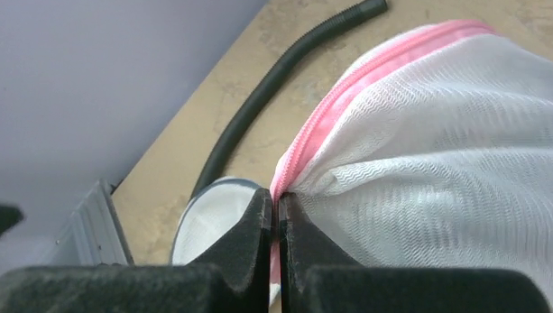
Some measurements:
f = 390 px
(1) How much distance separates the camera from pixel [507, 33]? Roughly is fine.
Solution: 15 inches.
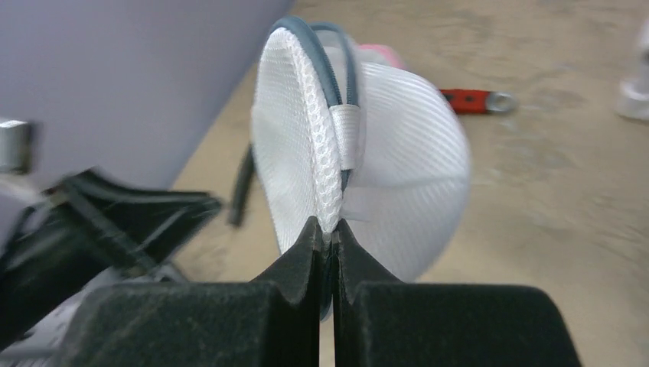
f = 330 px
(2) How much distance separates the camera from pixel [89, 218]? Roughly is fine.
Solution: 10 inches.
